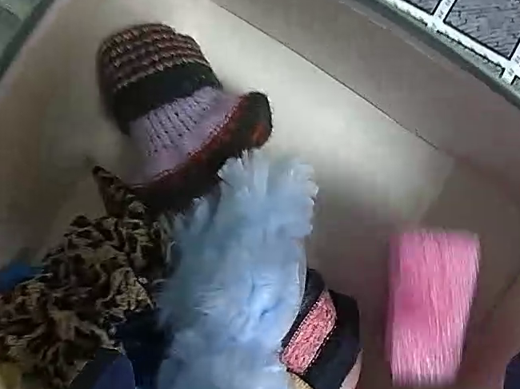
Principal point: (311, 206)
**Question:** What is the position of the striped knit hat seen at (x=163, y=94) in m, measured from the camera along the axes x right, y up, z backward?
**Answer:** [-0.059, 0.046, -0.177]

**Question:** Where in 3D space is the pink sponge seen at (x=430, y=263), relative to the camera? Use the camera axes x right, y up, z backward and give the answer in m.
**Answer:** [0.034, -0.015, -0.147]

